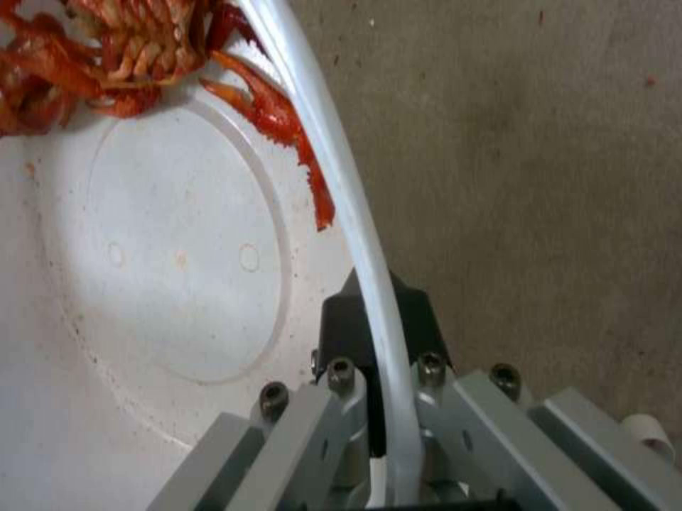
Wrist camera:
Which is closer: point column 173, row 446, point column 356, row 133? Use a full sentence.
Between point column 173, row 446 and point column 356, row 133, the one more in the foreground is point column 173, row 446.
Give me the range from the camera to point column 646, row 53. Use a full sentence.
The distance between the camera and point column 646, row 53 comes out to 0.553 metres.
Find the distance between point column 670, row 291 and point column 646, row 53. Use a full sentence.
Taking depth into account, point column 670, row 291 and point column 646, row 53 are 0.323 metres apart.
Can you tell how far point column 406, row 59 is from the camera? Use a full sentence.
The distance from the camera to point column 406, row 59 is 0.654 metres.
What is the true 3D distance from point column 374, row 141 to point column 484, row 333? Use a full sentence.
The distance of point column 374, row 141 from point column 484, row 333 is about 0.386 metres.
